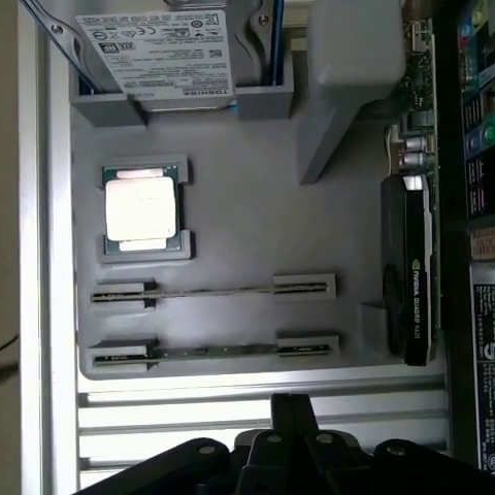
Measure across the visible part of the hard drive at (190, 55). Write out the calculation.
True size ~ 10.6 cm
Edges: (65, 55), (278, 55)
Size in pixels = 278 - 65 = 213 px
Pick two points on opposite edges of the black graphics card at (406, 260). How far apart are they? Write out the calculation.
True size ~ 8.8 cm
Edges: (405, 175), (408, 364)
Size in pixels = sqrt((408 - 405)**2 + (364 - 175)**2) = 189 px
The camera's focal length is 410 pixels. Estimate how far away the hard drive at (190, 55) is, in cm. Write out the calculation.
Depth = focal length * true size / size in pixels = 410 * 10.6 / 213 = 20.4 cm
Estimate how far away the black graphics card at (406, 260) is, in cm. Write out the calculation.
Depth = focal length * true size / size in pixels = 410 * 8.8 / 189 = 19.1 cm
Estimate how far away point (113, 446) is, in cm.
25.9
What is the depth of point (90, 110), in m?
0.235
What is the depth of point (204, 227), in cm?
25.7
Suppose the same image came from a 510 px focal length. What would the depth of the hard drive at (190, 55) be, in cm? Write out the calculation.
Depth = focal length * true size / size in pixels = 510 * 10.6 / 213 = 25.4 cm
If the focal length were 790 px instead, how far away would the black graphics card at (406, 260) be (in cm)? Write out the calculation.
Depth = focal length * true size / size in pixels = 790 * 8.8 / 189 = 36.8 cm
